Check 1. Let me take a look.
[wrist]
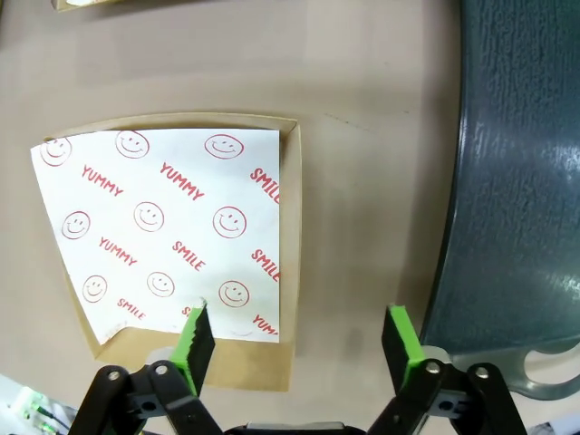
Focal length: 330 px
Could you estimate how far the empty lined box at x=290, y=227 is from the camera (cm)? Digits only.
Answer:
16.6
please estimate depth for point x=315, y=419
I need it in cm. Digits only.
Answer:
21.6
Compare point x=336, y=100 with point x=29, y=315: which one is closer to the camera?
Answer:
point x=336, y=100
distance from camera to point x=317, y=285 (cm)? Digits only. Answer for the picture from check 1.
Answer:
17.7
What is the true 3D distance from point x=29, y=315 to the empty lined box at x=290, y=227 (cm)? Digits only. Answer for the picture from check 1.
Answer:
23.6
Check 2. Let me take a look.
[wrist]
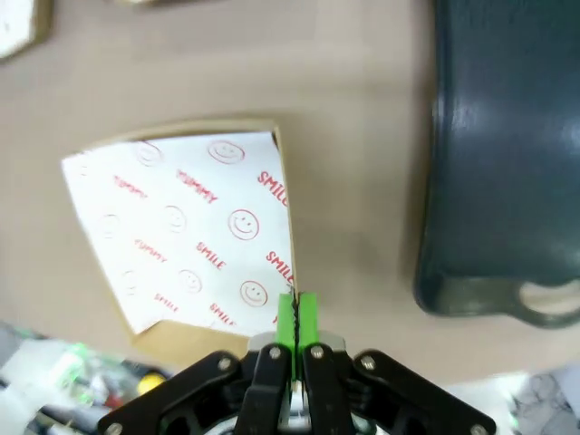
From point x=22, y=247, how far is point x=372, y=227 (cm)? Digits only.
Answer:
36.1
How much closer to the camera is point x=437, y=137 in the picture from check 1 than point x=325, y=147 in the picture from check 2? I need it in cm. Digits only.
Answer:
5.9
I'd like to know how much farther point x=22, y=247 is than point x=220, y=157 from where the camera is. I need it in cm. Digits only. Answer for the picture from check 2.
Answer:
12.7
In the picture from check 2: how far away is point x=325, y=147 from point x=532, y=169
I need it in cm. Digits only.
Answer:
14.9
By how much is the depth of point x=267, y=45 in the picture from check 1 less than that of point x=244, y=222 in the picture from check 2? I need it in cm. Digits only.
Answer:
2.4
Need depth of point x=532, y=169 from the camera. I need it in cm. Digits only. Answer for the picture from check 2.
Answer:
18.8
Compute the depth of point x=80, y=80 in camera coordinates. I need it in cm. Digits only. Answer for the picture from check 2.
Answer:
20.2
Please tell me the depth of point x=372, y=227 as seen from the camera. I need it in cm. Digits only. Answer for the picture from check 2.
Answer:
22.4
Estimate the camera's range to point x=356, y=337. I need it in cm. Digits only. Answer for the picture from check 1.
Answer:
18.8
